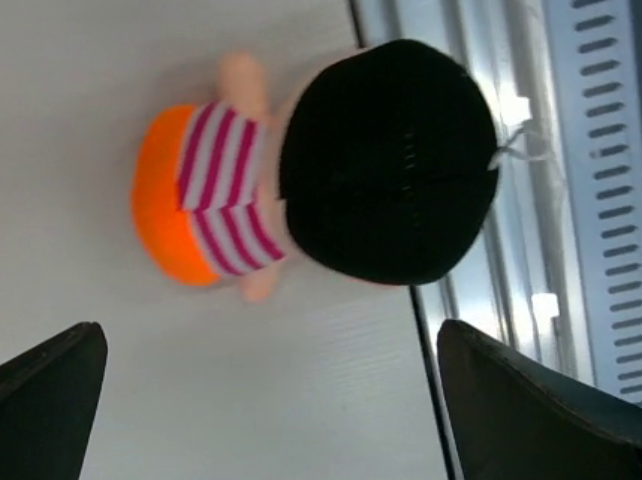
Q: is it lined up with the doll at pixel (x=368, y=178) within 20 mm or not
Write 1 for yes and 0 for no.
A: 0
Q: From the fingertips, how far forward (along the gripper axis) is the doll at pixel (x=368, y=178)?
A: About 3.9 in.
